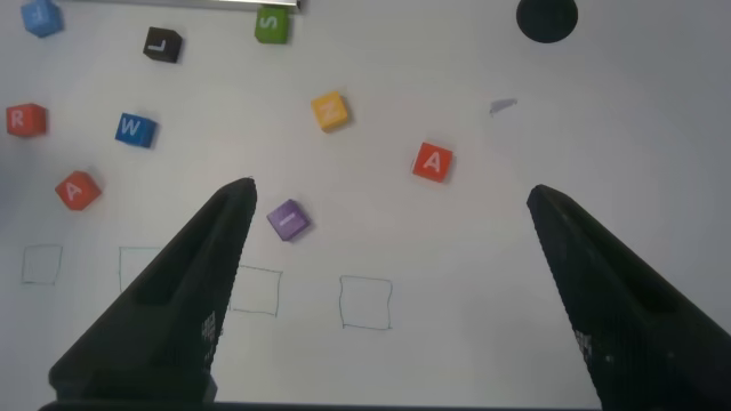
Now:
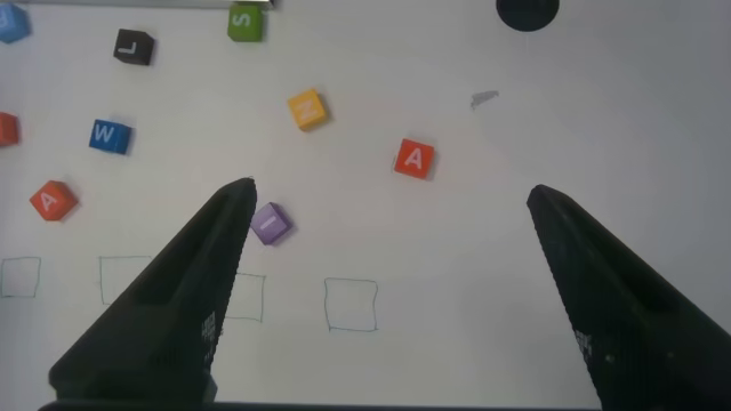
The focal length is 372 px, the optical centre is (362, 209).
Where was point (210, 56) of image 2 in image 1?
[236, 56]
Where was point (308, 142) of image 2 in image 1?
[329, 142]
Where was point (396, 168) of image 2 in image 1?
[415, 171]
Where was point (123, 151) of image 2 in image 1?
[148, 145]
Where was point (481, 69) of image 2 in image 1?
[500, 77]
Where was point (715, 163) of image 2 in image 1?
[727, 177]
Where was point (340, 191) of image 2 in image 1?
[359, 191]
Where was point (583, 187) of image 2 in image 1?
[596, 196]
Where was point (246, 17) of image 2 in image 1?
[273, 20]
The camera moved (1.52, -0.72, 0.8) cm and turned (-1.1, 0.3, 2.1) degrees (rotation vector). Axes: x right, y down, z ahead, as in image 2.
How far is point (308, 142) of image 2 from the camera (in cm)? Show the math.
Match in image 1: (329, 142)
Lens distortion: small
Corrected for the turn = (329, 142) rotated by (1.1, -0.3, -2.1) degrees = (324, 136)
Shift in x = 324 − 308 = 16 px
Pixels from centre = 324 − 362 = -38 px
Depth = (focal length × move right − pixels from centre × move ahead) ÷ shift = (372 × 1.52 − (-38) × 0.8) ÷ 16 = (565.44 − (-30.4)) ÷ 16 = 595.84 ÷ 16 = 37.2 cm
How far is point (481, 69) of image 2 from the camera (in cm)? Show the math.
Match in image 1: (500, 77)
Lens distortion: small
Corrected for the turn = (500, 77) rotated by (1.1, -0.3, -2.1) degrees = (494, 64)
Shift in x = 494 − 481 = 13 px
Pixels from centre = 494 − 362 = 132 px
Depth = (focal length × move right − pixels from centre × move ahead) ÷ shift = (372 × 1.52 − 132 × 0.8) ÷ 13 = (565.44 − 105.6) ÷ 13 = 459.84 ÷ 13 = 35.4 cm
